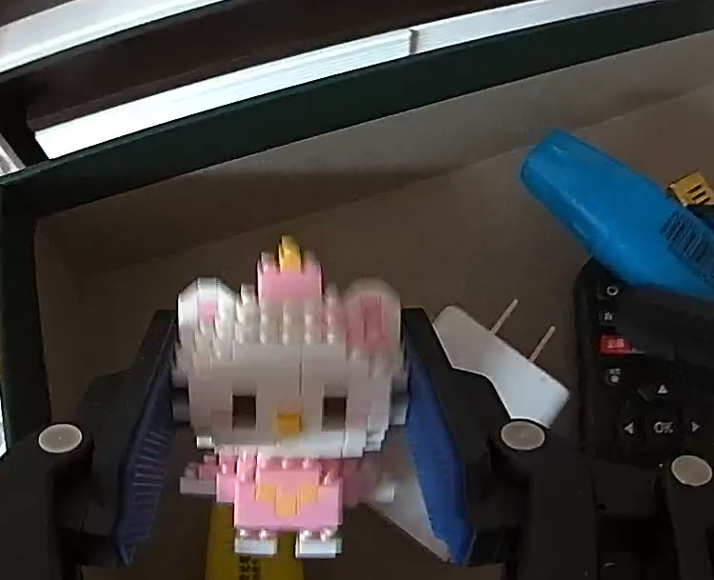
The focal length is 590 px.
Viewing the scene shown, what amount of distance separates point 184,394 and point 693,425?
129 mm

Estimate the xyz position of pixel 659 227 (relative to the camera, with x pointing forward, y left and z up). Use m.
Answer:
(0.129, -0.074, 0.012)

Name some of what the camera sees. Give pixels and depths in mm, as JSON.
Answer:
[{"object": "black remote control", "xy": [650, 406], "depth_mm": 140}, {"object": "open box", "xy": [12, 272], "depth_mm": 115}]

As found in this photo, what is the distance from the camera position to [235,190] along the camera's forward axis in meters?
0.150

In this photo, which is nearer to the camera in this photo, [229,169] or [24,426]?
[24,426]

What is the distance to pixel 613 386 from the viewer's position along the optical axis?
0.143 meters

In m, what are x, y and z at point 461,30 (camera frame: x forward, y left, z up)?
(0.817, -0.167, 0.383)

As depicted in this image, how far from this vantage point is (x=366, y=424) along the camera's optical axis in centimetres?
10.4

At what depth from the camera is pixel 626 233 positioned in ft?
0.428

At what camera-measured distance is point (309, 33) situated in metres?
0.747

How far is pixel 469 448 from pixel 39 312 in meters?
0.101

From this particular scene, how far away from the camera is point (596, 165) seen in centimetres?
14.0

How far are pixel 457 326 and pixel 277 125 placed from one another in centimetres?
6.5

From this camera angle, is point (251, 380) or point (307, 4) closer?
point (251, 380)

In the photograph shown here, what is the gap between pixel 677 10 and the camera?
0.152 metres

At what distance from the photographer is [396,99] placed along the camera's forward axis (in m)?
0.143

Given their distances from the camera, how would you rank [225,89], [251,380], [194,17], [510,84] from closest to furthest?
[251,380] < [510,84] < [194,17] < [225,89]

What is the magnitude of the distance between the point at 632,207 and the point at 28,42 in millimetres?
765
